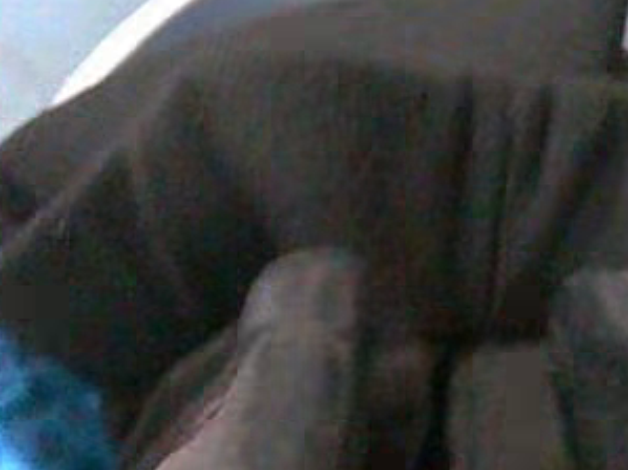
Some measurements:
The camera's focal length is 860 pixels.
A straight line from the surface at (156, 250) to the black garment at (427, 168) would be 46 mm long.
The range from the camera to the black garment at (427, 168) is 131 mm.
In this image, the depth of the surface at (139, 194) is roughly 137 mm.
Of the surface at (152, 187) and the surface at (61, 1), the one sitting further away is the surface at (61, 1).
